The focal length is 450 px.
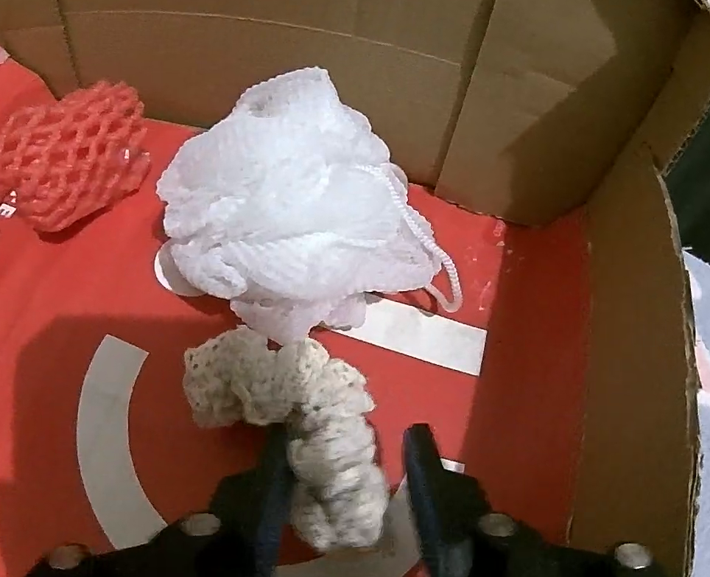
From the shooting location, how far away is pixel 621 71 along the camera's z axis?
13.1 cm

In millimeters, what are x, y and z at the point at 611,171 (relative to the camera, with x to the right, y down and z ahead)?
(107, -51, 164)

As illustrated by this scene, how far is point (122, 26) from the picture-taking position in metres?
0.176

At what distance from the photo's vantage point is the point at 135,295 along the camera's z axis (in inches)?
6.43

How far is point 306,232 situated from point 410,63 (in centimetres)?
8.9

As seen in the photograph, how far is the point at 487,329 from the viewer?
6.97 inches

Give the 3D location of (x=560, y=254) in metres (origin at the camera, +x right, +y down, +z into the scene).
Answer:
(0.089, -0.016, 0.183)

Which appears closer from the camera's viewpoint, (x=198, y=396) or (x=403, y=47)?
(x=198, y=396)

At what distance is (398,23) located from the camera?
150 mm

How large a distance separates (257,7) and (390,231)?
0.113 meters

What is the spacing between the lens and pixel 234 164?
5.04 inches

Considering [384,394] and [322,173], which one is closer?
[322,173]

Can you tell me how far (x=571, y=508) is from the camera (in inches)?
4.42

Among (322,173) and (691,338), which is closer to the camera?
(691,338)

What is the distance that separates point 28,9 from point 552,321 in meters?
0.309

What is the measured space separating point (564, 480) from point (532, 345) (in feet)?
0.188

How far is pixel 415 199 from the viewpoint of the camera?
207 millimetres

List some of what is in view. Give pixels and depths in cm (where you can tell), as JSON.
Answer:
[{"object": "coral mesh pouf", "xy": [73, 168]}, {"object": "white mesh pouf", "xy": [290, 214]}, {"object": "box walls", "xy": [274, 0], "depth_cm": 15.4}, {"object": "beige crocheted scrunchie", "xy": [304, 427], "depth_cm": 11.6}]
